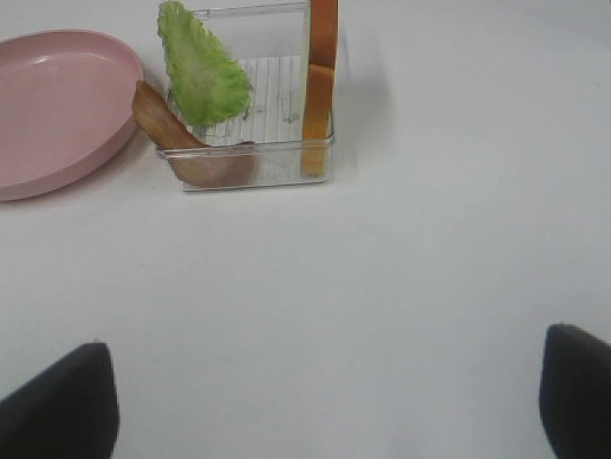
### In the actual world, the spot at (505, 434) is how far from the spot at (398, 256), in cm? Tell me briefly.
The distance of the spot at (505, 434) from the spot at (398, 256) is about 13.3 centimetres.

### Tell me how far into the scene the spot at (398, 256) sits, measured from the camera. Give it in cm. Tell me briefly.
Along the camera's viewing axis, the spot at (398, 256) is 40.9 centimetres out.

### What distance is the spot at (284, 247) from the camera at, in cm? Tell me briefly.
The camera is separated from the spot at (284, 247) by 42.4 centimetres.

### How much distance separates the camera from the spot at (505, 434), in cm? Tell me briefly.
The spot at (505, 434) is at a depth of 32.6 centimetres.

